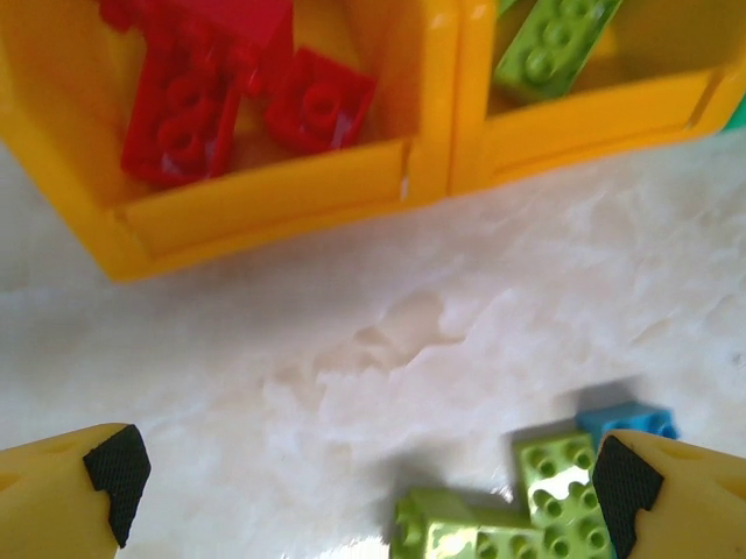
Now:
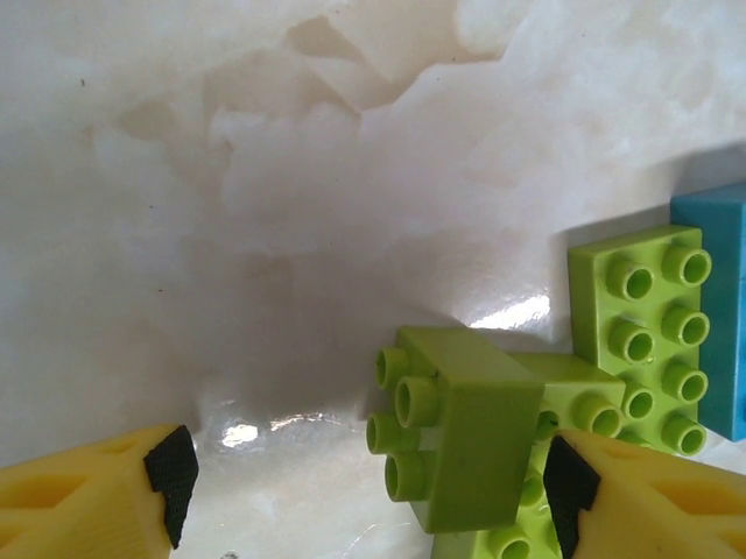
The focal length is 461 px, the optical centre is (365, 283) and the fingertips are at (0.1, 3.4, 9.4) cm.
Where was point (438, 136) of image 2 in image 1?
[430, 381]
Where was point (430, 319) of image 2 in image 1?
[427, 482]
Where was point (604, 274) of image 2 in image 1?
[529, 461]
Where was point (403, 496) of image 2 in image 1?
out of view
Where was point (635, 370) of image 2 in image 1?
[555, 525]
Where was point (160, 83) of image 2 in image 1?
[295, 358]
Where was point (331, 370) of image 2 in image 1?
[368, 510]
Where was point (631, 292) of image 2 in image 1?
[544, 474]
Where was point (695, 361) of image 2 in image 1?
[598, 522]
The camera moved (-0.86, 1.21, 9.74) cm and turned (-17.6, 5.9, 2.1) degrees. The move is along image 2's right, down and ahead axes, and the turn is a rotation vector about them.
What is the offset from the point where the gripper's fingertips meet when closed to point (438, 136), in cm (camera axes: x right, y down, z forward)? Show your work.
In image 1: (430, 381)
Lens distortion: small
With the camera's turn undone = (430, 381) rotated by (17.6, -5.9, -2.1) degrees = (382, 236)
Disparity in y = 236 − 136 = 100 px
Pixels from centre = 236 − 283 = -47 px
Depth = (focal length × move down − pixels from centre × move ahead) / disparity = (461 × 1.21 − (-47) × 9.74) / 100 = (557.81 − (-457.78)) / 100 = 1015.59 / 100 = 10.2 cm
Right of the camera = (x − centre x) × depth / focal length = (438 − 365) × 10.2 / 461 = 1.6 cm
Down from the camera = (y − centre y) × depth / focal length = (136 − 283) × 10.2 / 461 = -3.3 cm
Offset = (right, down, depth) − fingertips = (1.6, -3.3, 10.2) − (0.1, 3.4, 9.4) = (1.5, -6.7, 0.8) cm
Between the fingers? no
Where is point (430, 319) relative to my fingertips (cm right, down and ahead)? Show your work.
In image 1: (427, 482)
Lens distortion: small
With the camera's turn undone = (427, 482) rotated by (17.6, -5.9, -2.1) degrees = (380, 327)
Disparity in x = 380 − 430 = -50 px
Pixels from centre = 380 − 365 = 15 px
Depth = (focal length × move right − pixels from centre × move ahead) / disparity = (461 × (-0.86) − 15 × 9.74) / (-50) = (-396.46 − 146.1) / (-50) = -542.56 / (-50) = 10.9 cm
Right of the camera = (x − centre x) × depth / focal length = (430 − 365) × 10.9 / 461 = 1.5 cm
Down from the camera = (y − centre y) × depth / focal length = (319 − 283) × 10.9 / 461 = 0.9 cm
Offset = (right, down, depth) − fingertips = (1.5, 0.9, 10.9) − (0.1, 3.4, 9.4) = (1.4, -2.5, 1.5) cm
Between the fingers? no
